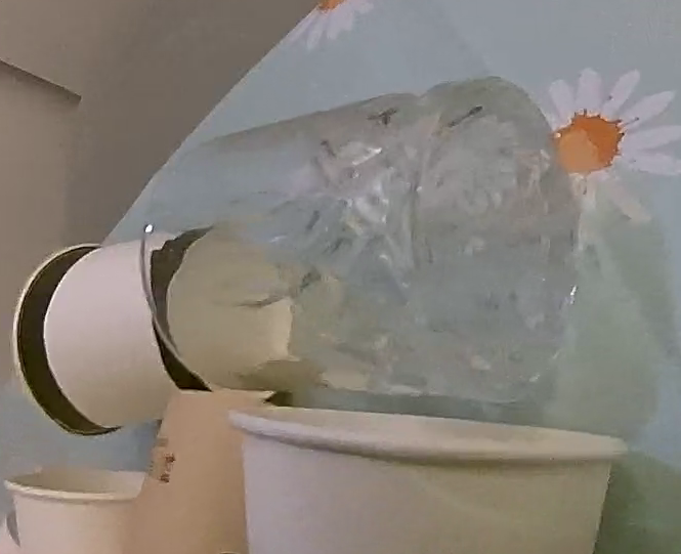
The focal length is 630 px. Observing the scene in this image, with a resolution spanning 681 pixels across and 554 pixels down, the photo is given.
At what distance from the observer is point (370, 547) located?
0.082 meters

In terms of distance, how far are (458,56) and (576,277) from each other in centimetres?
9.4

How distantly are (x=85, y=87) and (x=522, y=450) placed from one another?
150.7cm

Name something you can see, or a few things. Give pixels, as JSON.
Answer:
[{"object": "clear plastic cup", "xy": [420, 247]}]

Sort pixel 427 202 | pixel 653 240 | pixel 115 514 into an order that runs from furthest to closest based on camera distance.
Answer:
1. pixel 115 514
2. pixel 653 240
3. pixel 427 202

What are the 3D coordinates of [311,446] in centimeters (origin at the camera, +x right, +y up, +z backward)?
(-0.4, -2.4, -8.8)

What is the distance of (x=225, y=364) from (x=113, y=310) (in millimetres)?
55

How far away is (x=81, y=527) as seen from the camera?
0.551 ft

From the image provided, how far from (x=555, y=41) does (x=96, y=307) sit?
0.160 meters

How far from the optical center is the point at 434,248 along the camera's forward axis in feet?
0.358

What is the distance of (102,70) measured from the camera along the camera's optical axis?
52.72 inches

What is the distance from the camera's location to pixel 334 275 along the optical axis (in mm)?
112

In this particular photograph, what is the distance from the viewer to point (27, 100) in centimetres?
128.0

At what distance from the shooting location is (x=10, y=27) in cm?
117.5

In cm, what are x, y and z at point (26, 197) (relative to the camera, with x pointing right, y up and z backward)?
(-62.9, 18.3, -114.5)

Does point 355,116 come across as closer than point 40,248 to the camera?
Yes

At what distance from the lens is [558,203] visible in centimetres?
13.6

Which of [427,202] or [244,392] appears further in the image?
[244,392]
